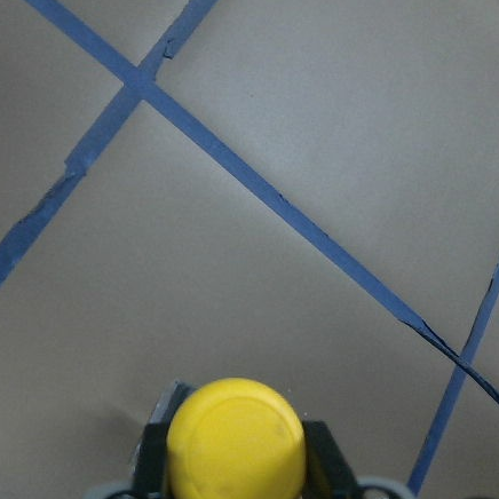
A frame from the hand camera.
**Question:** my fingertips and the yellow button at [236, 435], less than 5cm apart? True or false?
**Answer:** True.

